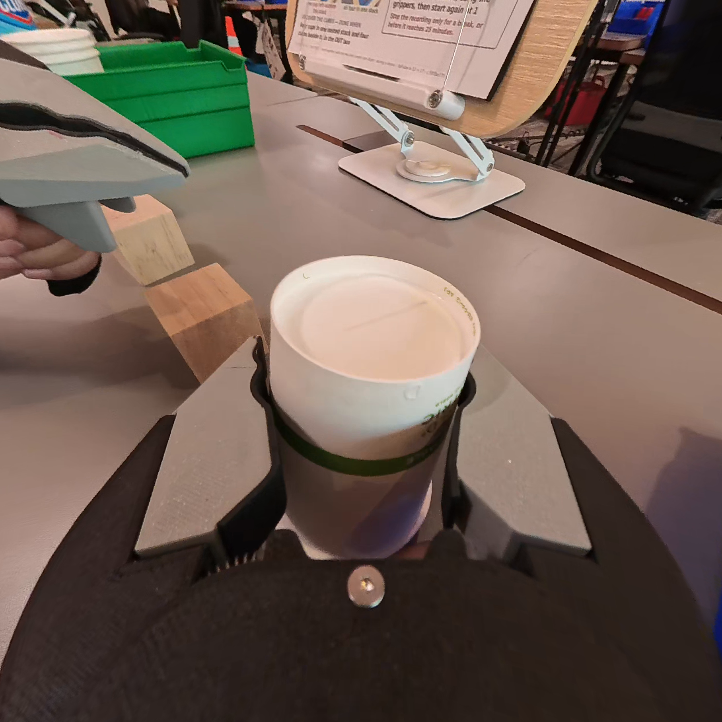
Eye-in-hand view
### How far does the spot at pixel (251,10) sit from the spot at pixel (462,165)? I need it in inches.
186 inches

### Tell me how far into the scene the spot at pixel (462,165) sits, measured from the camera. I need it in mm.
450 millimetres

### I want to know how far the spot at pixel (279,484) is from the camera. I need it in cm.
7 centimetres

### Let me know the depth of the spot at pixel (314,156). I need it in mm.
496 millimetres

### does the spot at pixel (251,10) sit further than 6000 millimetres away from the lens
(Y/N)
N

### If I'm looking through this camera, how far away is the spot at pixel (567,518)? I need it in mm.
63 millimetres

